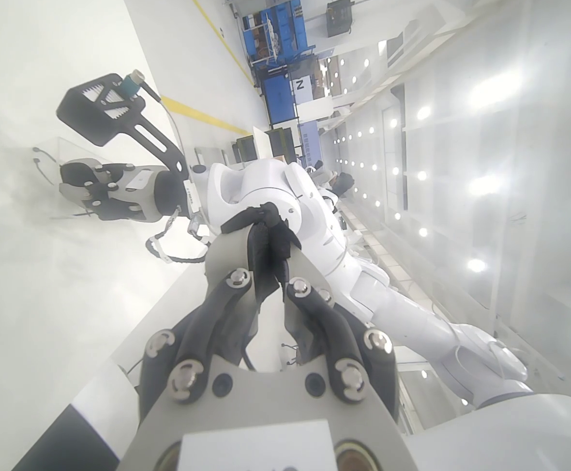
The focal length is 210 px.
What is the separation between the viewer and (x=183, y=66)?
1930mm

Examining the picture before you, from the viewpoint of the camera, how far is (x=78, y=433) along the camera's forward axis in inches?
19.07

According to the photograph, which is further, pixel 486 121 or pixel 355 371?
pixel 486 121

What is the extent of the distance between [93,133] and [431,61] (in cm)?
617.8

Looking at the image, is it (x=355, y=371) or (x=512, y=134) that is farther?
(x=512, y=134)

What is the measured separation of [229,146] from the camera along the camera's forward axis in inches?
108.54

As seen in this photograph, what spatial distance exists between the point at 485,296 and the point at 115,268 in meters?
5.792

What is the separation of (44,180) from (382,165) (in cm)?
712.0

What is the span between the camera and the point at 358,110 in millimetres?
6171

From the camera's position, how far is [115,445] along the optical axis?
1.865ft

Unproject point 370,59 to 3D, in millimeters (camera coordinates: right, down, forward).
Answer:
(2100, -4369, 5383)

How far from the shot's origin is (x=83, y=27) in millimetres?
318

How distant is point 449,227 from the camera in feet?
15.434

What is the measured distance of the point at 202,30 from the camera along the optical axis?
99.17 inches

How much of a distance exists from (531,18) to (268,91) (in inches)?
172.14

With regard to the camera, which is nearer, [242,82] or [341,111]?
[242,82]

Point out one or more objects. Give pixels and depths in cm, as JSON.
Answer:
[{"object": "white label", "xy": [252, 453], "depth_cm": 4.9}]

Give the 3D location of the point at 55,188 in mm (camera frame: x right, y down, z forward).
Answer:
(-285, -59, 251)
